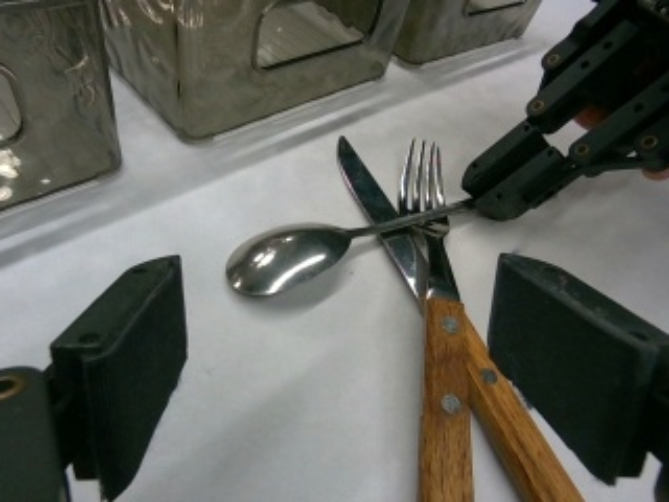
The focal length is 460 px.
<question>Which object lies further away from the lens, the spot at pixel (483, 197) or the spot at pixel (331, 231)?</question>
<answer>the spot at pixel (483, 197)</answer>
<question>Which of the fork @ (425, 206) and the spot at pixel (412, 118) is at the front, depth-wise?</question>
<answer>the fork @ (425, 206)</answer>
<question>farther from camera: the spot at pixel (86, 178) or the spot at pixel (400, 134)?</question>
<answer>the spot at pixel (400, 134)</answer>
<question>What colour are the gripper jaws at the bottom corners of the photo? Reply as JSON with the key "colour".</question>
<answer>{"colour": "black"}</answer>
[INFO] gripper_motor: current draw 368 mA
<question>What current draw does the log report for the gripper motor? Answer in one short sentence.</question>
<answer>The log reports a current draw of 368 mA.</answer>
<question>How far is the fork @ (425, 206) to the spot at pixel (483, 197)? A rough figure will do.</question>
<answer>about 3 centimeters</answer>
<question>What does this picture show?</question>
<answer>A robot gripper holds the end of a metal spoon over a crossed knife and fork on a white surface, with clear grey bins behind them and another gripper's jaws in the foreground.</answer>
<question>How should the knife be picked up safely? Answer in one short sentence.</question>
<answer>Grip it by its handle and keep clear of the blade.</answer>
